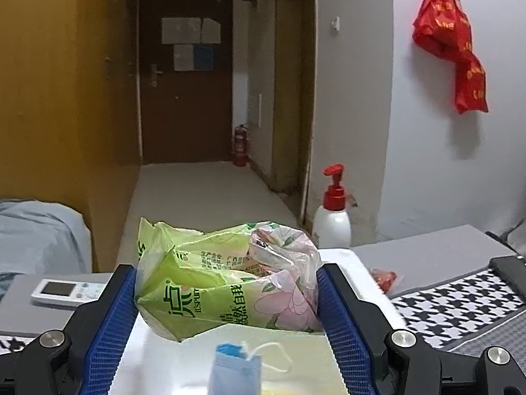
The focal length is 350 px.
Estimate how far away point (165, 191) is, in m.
3.104
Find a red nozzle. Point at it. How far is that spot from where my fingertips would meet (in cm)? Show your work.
Where the fingertips would meet: at (226, 270), depth ≈ 13.1 cm
Red nozzle: at (335, 197), depth ≈ 39.9 cm
Forward = object depth - fingertip depth = 39.9 - 13.1 = 26.8 cm
Right of the fingertips ≈ 12.9 cm
Down from the fingertips ≈ -1.3 cm
Total distance = √(forward² + right² + down²) = √(26.8² + 12.9² + (-1.3)²) = 29.8 cm
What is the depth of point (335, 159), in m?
1.901
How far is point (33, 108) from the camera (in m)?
1.218
